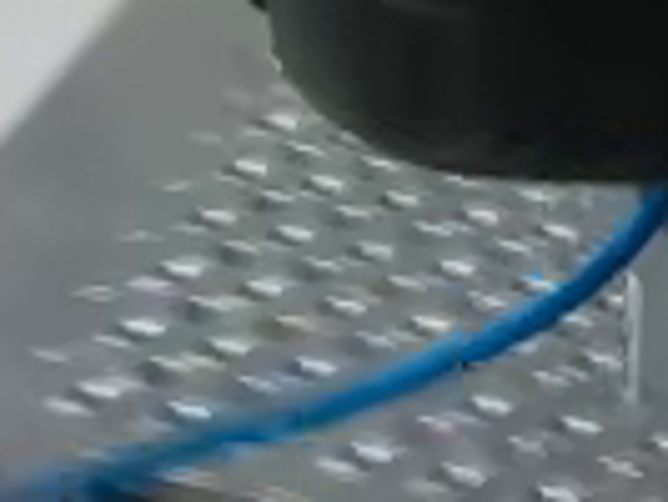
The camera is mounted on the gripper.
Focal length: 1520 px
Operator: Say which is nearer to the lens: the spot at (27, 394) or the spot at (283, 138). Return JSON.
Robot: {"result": "spot at (27, 394)"}
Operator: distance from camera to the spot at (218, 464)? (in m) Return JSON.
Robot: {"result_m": 0.317}
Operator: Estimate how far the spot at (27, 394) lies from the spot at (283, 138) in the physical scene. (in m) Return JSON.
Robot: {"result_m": 0.100}
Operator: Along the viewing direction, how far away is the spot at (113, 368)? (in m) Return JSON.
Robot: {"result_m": 0.339}
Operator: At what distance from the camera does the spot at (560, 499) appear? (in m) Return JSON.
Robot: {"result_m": 0.306}
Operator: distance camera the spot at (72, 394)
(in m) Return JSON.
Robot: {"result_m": 0.334}
